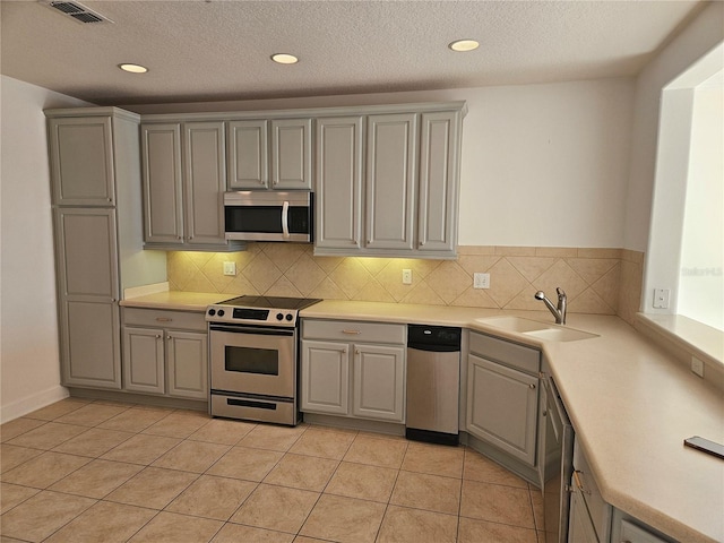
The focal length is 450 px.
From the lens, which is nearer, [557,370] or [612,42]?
[557,370]

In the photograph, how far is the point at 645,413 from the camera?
155 cm

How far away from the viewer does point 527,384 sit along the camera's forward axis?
263 cm

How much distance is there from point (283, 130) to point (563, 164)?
2.12m

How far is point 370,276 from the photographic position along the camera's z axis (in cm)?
374

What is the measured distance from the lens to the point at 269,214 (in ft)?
11.6

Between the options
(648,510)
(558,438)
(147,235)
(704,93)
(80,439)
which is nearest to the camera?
(648,510)

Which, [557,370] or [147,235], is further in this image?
[147,235]

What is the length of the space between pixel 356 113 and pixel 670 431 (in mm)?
2724

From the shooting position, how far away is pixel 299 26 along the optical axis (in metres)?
2.39

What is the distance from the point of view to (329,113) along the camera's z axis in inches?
133

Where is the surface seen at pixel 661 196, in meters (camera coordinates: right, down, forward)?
(1.75, -0.44, 2.66)

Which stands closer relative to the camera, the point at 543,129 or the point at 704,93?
the point at 704,93

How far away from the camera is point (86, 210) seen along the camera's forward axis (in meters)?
3.65

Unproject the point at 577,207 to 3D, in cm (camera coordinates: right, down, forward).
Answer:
(159, -47, 334)

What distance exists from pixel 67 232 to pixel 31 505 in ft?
6.96

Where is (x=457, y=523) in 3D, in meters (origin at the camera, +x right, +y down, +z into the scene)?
(0.49, 1.28, 2.31)

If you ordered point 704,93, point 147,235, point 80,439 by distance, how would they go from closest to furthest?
point 704,93, point 80,439, point 147,235

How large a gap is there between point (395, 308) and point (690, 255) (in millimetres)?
1899

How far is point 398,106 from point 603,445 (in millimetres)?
2590

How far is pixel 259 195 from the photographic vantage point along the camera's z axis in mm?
3537

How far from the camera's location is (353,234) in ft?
11.3

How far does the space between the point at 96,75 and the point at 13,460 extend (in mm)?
2637
